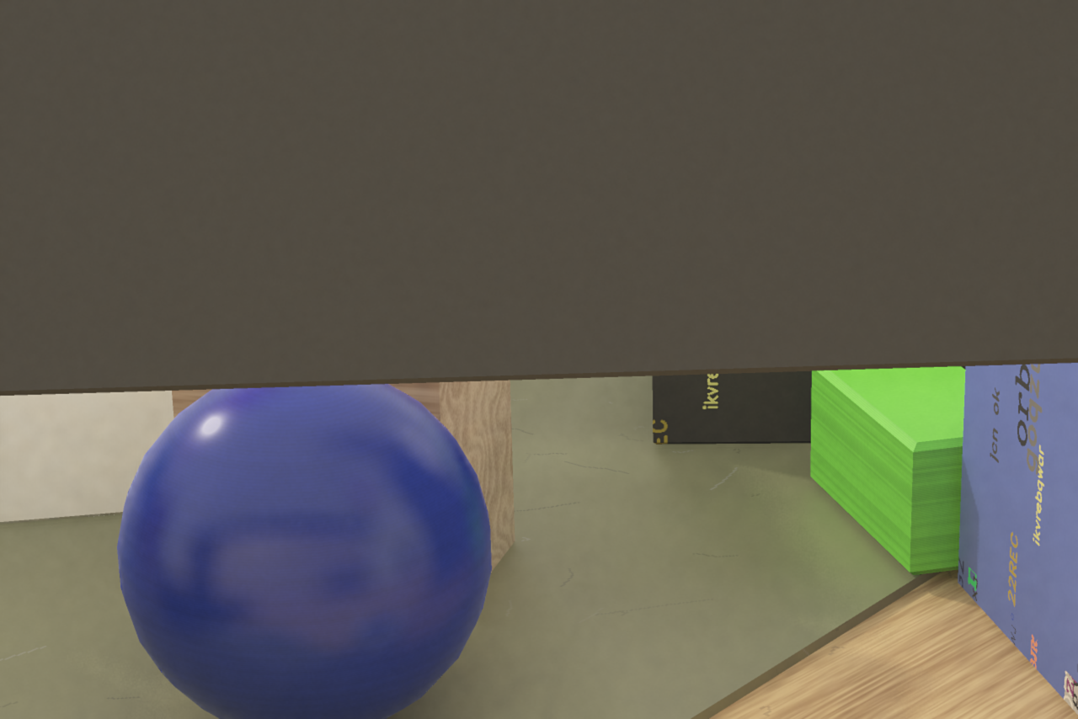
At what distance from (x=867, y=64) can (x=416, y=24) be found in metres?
0.055

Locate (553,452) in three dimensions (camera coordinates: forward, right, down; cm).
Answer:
(55.0, 0.4, 2.2)

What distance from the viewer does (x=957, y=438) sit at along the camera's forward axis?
1.538 ft

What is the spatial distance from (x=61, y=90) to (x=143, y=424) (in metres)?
0.242

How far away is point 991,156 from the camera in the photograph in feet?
0.926

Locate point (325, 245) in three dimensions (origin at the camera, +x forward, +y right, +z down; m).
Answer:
(0.284, -0.027, -0.014)

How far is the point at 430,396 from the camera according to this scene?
1.452 feet

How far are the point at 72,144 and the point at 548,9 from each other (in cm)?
6.0

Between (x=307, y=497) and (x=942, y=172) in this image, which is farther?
(x=307, y=497)

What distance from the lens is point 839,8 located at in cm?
27.6

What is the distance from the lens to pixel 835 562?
48.3 cm

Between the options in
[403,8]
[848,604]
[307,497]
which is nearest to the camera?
[403,8]

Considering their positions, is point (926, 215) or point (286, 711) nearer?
point (926, 215)

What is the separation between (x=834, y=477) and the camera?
0.512 metres

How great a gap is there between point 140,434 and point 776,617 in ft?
0.499

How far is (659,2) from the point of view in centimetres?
27.5

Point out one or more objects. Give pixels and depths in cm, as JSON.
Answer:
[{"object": "ball", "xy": [305, 551], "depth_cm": 37.8}]

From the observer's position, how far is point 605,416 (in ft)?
1.883
